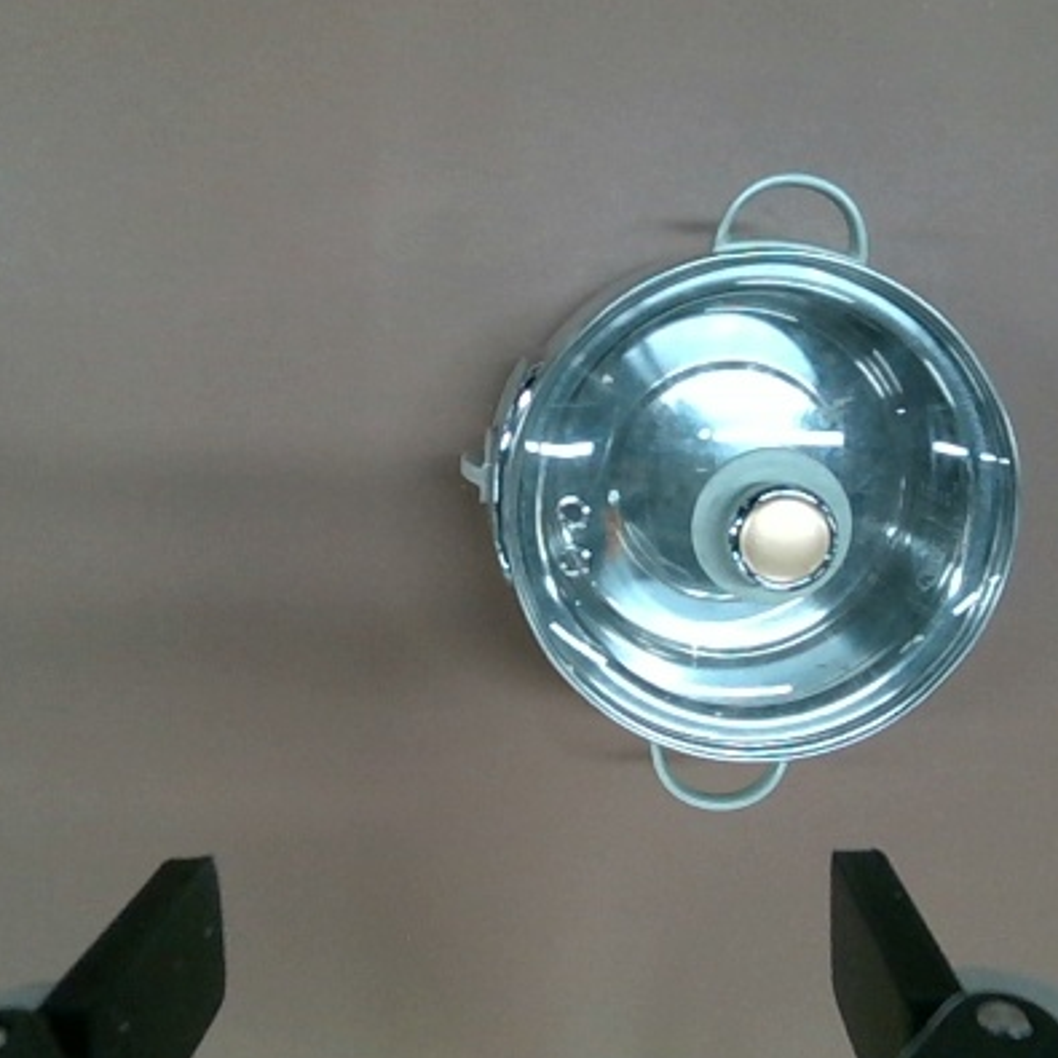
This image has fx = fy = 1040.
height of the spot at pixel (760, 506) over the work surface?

It's 7.0 inches up.

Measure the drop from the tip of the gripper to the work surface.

The tips are 17.7 inches up.

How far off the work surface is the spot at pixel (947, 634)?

It's 4.5 inches up.

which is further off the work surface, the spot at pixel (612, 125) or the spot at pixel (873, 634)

The spot at pixel (873, 634) is higher.

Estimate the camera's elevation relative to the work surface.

The camera is at 23.7 inches.

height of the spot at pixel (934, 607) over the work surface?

It's 4.0 inches up.

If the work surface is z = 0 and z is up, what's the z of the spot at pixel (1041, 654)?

It's 0.0 inches up.

